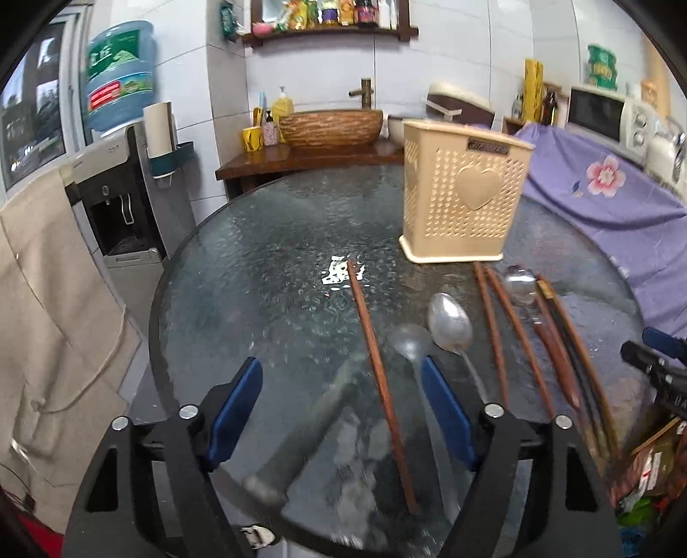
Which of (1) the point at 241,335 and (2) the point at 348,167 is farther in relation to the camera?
(2) the point at 348,167

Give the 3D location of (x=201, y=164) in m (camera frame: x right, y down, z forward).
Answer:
(-0.520, -0.459, 0.791)

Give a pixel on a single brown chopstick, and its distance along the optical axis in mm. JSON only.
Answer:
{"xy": [374, 356], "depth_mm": 206}

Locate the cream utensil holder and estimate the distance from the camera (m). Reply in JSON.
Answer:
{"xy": [464, 193], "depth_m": 0.240}

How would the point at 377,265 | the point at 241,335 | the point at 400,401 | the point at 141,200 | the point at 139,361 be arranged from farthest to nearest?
the point at 139,361
the point at 141,200
the point at 377,265
the point at 241,335
the point at 400,401

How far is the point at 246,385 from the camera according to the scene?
0.301ft

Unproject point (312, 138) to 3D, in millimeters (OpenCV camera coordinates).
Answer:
(-100, -491, 760)

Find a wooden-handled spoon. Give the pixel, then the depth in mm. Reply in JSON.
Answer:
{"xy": [554, 348], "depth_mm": 184}

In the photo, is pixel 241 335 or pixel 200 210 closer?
pixel 241 335

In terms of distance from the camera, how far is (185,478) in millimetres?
43

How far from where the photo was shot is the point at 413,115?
0.79 meters

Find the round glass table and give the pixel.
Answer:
(258, 266)

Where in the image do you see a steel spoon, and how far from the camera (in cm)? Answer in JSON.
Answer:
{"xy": [451, 324], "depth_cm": 20.7}

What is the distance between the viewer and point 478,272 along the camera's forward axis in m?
0.28

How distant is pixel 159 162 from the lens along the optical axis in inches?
22.44

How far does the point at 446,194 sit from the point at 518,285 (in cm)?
12.4

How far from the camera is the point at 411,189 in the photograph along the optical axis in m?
0.27

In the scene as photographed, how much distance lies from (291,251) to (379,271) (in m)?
0.12

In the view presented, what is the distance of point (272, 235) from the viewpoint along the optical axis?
0.37m

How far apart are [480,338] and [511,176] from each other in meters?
0.18

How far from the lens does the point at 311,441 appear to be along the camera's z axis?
154 millimetres

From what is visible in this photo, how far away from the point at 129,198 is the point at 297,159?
56.4 cm
